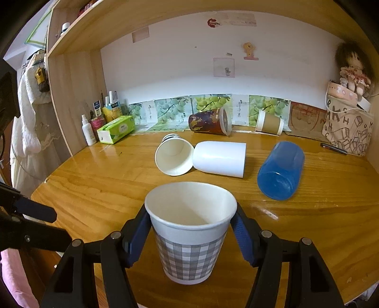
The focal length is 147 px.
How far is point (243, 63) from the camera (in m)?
0.361
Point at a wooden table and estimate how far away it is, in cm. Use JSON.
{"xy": [99, 189], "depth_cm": 25.8}
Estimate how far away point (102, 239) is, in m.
0.165
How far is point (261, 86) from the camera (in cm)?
38.9
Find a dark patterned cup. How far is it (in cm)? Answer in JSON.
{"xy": [210, 121], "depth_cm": 37.2}
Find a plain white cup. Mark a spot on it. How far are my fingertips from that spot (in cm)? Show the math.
Where the fingertips would meet: pixel (192, 207), depth: about 12.9 cm
Plain white cup: pixel (220, 158), depth: about 22.8 cm
Forward = object depth - fingertip depth = 22.8 - 12.9 = 9.9 cm
Right of the fingertips: about 4.4 cm
Down from the fingertips: about -5.1 cm
Straight-line distance = sqrt(forward^2 + right^2 + down^2) = sqrt(9.9^2 + 4.4^2 + (-5.1)^2) = 12.0 cm
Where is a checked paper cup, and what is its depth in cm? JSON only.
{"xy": [190, 239], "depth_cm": 7.5}
